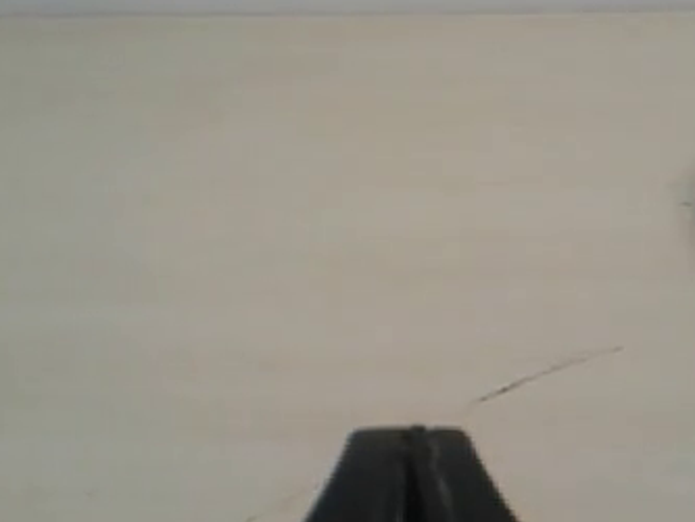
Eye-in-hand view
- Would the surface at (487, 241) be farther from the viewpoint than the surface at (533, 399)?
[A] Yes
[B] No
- A
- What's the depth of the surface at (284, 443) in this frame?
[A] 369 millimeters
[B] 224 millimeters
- A
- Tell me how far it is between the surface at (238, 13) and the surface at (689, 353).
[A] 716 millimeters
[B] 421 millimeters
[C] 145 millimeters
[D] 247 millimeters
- B
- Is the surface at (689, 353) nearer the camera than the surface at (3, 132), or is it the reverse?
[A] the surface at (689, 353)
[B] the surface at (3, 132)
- A
